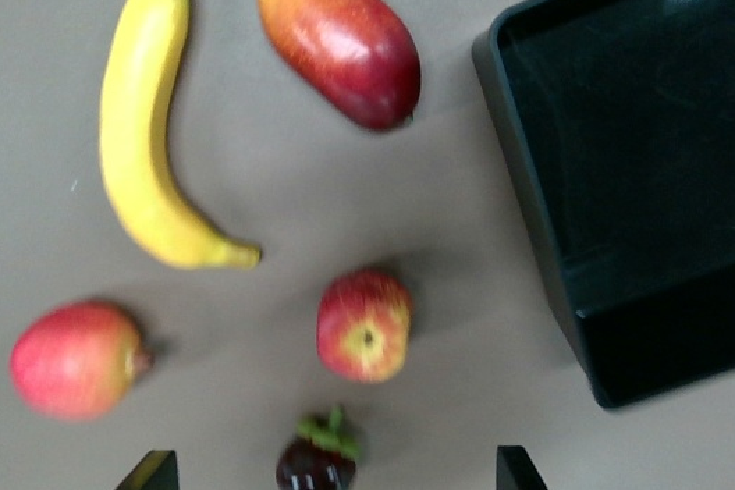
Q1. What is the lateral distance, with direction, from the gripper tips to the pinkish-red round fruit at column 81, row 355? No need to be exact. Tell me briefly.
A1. I'd say 180 millimeters to the left.

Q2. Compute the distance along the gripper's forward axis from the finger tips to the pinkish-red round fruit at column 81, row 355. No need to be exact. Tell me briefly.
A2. 181 millimeters in the pointing direction.

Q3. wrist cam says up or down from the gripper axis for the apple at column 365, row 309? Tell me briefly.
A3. Nudge it up.

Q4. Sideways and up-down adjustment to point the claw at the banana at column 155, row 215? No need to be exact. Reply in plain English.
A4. 131 millimeters to the left and 73 millimeters up in the end effector's frame.

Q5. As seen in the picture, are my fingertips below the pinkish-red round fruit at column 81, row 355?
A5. Yes.

